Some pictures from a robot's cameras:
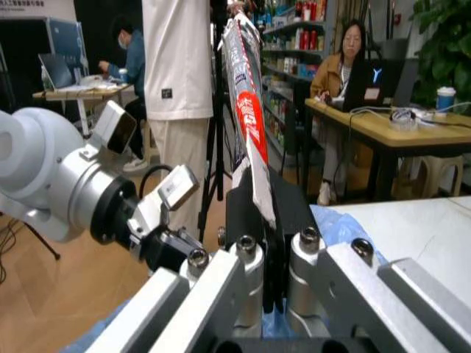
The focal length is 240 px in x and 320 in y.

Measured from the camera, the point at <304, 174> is 2.08 m away.
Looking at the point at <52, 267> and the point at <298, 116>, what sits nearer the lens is the point at <52, 267>.
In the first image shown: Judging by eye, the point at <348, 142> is 1.85 m from the camera.
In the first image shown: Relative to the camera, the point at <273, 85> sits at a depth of 3.65 m.
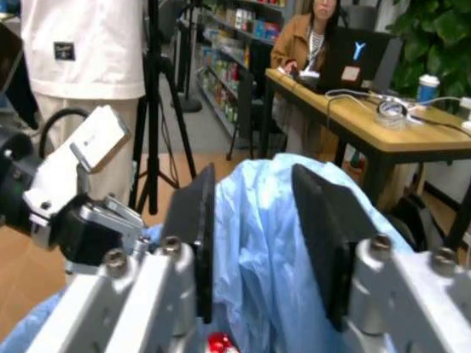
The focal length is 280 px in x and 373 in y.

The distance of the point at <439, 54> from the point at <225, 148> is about 1.74 m.
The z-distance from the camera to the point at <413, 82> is 2.14 m.
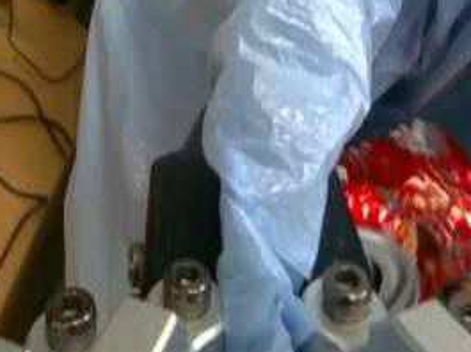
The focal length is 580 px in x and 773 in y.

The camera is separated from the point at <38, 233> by 1.04 m.
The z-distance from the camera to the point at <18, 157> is 1.10 m.
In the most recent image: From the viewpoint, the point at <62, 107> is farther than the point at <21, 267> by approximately 0.20 m.
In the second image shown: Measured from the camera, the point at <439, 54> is 1.99 m away.
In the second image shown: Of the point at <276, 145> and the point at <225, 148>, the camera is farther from the point at <225, 148>.
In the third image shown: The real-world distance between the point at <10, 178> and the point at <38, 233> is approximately 0.10 m.
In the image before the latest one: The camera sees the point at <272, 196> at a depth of 0.22 m.
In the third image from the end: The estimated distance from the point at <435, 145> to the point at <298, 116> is 1.17 m.
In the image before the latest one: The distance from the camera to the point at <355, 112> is 1.26 m.
